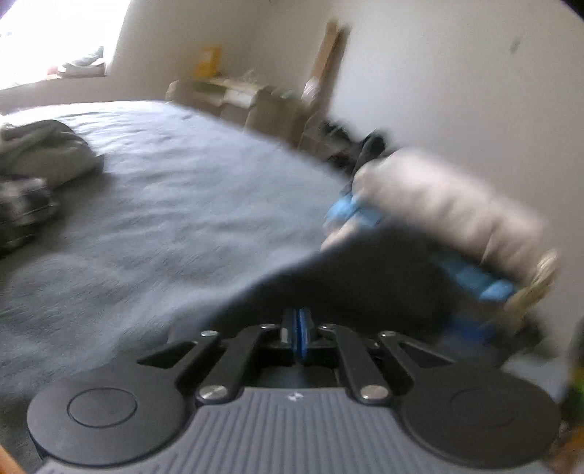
(1) Quick one: the spot at pixel 496,88 or the spot at pixel 314,268, which is farther out from the camera?
Solution: The spot at pixel 496,88
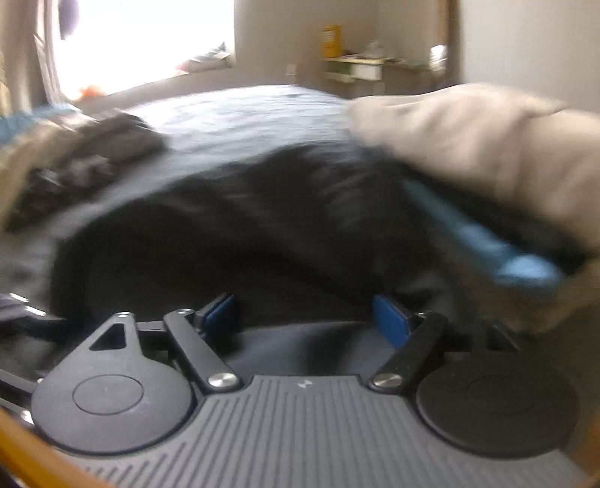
(2) Quick one: the spot at pixel 236,445 or the spot at pixel 268,76, which is farther out from the camera?
Solution: The spot at pixel 268,76
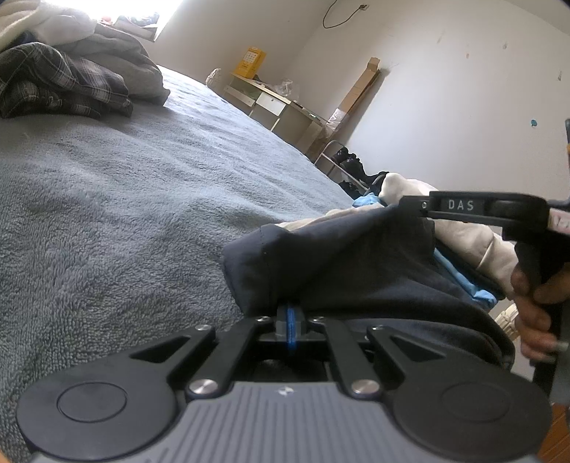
(3) Quick one: the spot at pixel 279,245 or the spot at pixel 163,343, which is farther out from the camera?
Solution: The spot at pixel 279,245
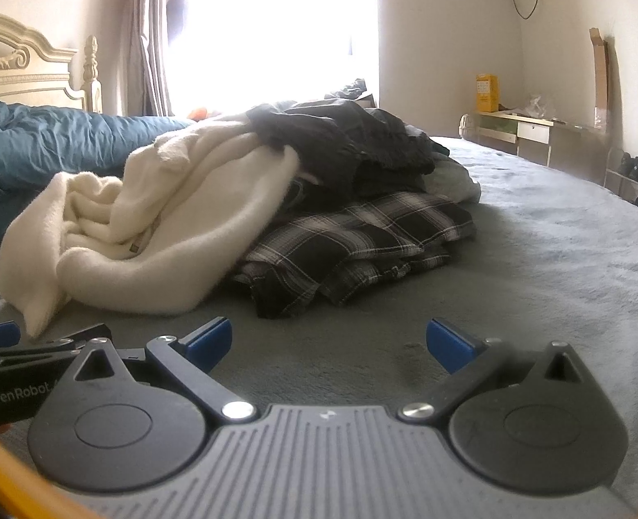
(4) Quick one: the spot at pixel 351,142 or the spot at pixel 378,439, which is farther out from the camera?
Solution: The spot at pixel 351,142
